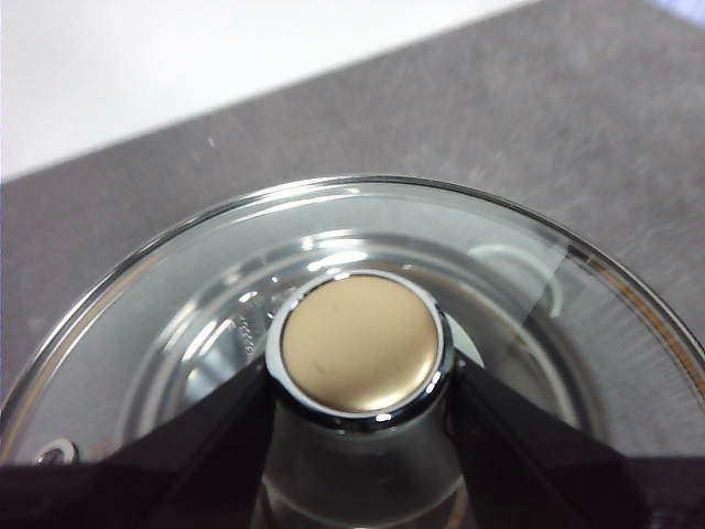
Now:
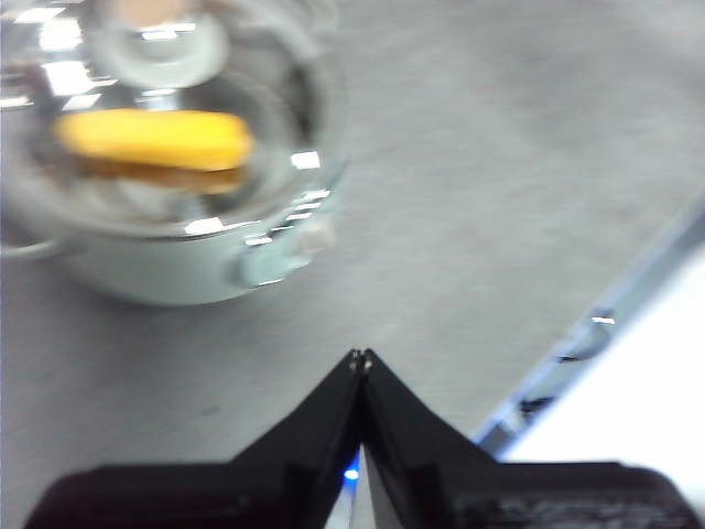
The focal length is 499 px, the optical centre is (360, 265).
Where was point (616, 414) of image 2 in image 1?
out of view
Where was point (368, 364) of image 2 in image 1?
on the gripper
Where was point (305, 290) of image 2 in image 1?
out of view
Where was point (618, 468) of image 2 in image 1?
on the gripper
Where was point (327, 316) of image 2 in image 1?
out of view
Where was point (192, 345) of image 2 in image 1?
out of view
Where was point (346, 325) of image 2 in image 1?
out of view
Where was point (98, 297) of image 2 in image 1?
out of view
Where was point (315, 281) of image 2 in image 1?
out of view
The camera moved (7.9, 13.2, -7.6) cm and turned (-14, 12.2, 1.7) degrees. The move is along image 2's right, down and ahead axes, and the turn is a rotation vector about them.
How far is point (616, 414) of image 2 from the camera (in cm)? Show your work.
In image 1: out of view, so can't triangulate
Depth by eye ≈ 44.6 cm
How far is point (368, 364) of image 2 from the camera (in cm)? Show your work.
In image 1: it moves with the camera, so can't triangulate
Depth by eye ≈ 11.8 cm
